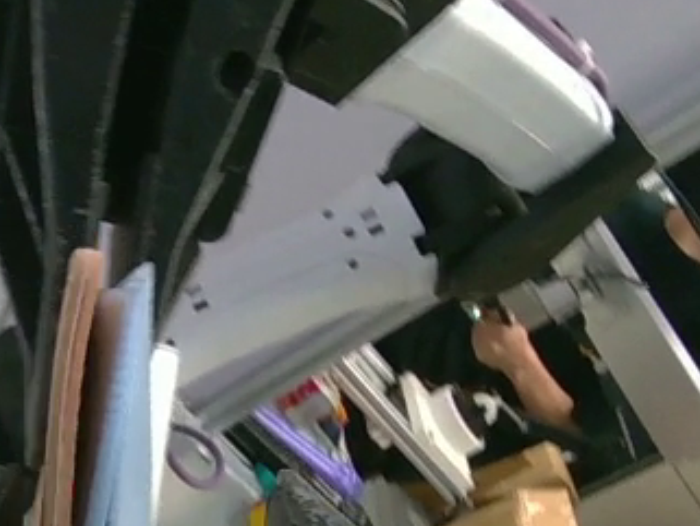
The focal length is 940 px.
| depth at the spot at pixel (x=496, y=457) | 161.6 centimeters |
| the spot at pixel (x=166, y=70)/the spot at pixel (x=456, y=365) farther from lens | The spot at pixel (x=456, y=365) |
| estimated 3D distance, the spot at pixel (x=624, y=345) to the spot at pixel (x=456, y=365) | 56.5 centimeters |
